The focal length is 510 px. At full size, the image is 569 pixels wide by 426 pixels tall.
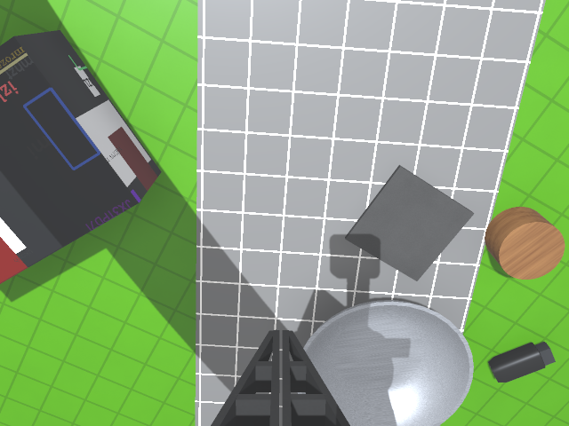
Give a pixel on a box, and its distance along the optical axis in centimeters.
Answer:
[60, 152], 29.4 centimeters

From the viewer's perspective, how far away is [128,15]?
32.3cm

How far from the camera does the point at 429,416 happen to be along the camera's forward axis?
414 mm

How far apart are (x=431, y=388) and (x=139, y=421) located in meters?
0.25

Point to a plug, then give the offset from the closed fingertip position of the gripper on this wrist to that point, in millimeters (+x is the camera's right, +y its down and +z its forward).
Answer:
[521,361], offset (188, 79, 243)

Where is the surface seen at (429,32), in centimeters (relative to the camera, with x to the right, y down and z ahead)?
(9.2, -11.5, 32.6)

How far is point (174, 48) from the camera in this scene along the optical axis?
330 millimetres

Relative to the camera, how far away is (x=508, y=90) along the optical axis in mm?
339

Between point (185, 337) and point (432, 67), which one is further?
point (185, 337)

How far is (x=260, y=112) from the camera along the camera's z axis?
1.134 ft

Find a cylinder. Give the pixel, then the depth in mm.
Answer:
(524, 243), 352 mm

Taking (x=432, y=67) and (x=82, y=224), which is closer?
(x=82, y=224)

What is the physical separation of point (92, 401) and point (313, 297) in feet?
0.71

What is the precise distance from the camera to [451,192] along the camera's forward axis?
0.37 meters

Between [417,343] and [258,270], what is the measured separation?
0.14 m

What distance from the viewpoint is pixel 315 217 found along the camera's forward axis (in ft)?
1.23

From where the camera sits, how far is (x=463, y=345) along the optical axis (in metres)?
0.38

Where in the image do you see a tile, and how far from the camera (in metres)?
[408, 224], 0.373 metres

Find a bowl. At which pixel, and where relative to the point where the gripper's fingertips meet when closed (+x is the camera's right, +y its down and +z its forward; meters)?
(392,364), offset (0.090, 0.085, 0.258)

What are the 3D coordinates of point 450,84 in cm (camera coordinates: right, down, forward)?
(10.9, -8.5, 33.8)

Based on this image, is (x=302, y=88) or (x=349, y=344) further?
(x=349, y=344)

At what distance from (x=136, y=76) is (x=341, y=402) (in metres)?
0.30
